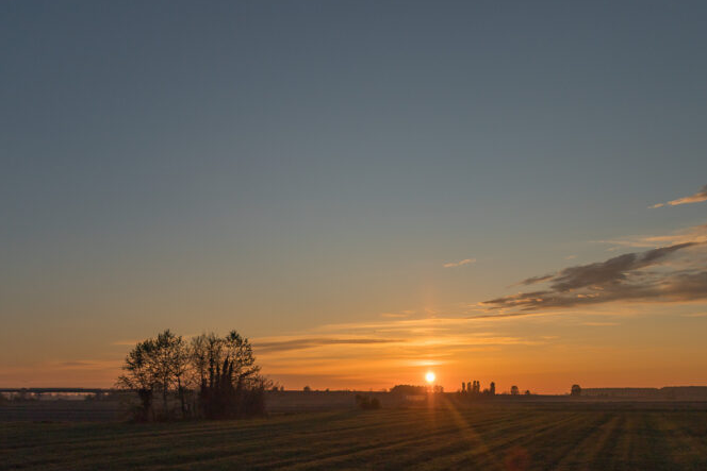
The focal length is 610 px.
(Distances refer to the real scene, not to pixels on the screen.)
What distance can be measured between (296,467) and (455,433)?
24.7m

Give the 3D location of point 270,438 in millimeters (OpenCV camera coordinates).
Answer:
(-5339, 13182, 38251)

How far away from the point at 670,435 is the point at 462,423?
2072 centimetres

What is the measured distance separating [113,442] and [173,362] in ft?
133

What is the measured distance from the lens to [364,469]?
2331cm

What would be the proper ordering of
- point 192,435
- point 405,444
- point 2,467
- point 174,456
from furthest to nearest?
point 192,435
point 405,444
point 174,456
point 2,467

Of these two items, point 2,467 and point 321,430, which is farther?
point 321,430

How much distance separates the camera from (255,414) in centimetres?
7762

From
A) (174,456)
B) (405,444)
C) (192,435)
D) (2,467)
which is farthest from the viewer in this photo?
(192,435)

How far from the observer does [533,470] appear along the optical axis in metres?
23.9

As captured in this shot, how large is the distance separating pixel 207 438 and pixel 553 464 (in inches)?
870

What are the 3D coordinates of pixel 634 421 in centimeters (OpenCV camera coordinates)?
(3043, 2052, 6687)

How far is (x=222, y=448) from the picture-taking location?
3134cm

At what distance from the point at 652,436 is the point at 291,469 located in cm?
3217

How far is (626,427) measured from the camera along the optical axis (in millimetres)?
54116

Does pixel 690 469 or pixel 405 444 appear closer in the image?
pixel 690 469

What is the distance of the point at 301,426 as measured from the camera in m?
52.2

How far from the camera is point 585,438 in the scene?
135 feet

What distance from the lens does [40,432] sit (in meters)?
43.3

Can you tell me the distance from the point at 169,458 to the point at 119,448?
657 cm

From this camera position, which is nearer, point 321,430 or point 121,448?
point 121,448

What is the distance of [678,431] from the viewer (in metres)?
50.2

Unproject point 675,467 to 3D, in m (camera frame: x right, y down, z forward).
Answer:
(13.33, 9.72, 25.44)
